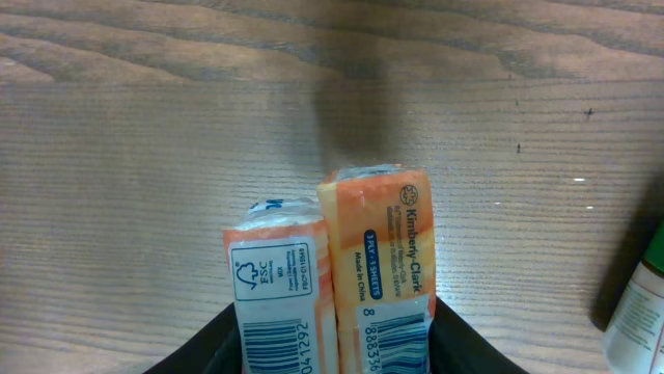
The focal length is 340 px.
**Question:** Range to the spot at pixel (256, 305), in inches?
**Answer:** 2.8

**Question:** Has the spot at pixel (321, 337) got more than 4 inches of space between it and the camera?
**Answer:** No.

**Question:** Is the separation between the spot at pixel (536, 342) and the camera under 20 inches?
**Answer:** Yes.

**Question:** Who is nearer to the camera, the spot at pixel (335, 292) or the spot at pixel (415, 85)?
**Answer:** spot at pixel (335, 292)

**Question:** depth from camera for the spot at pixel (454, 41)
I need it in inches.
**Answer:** 6.6

